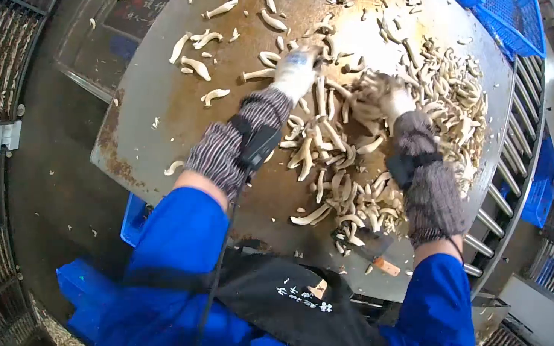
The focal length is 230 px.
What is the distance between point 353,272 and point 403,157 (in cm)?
41.9

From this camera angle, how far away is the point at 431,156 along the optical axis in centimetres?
34.6

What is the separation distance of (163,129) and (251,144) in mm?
308

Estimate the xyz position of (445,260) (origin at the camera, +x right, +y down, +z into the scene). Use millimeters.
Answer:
(246, 137, 256)

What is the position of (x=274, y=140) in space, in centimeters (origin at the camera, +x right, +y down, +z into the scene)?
(-0.4, -4.9, 34.6)

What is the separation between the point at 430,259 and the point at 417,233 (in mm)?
72

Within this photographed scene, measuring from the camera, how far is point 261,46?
0.50 m

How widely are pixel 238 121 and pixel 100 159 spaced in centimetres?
45.8

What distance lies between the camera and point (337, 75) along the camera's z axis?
53.4 cm

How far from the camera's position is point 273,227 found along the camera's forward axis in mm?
591

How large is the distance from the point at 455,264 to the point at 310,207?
0.38 m

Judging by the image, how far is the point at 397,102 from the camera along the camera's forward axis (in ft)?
1.40

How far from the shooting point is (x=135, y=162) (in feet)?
1.73

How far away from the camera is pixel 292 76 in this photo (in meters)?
0.41

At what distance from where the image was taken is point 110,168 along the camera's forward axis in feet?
1.71

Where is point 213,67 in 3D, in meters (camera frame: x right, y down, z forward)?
(-0.156, -0.254, 0.503)

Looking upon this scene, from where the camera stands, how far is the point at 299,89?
0.42 meters

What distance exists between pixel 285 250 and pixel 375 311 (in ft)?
1.52
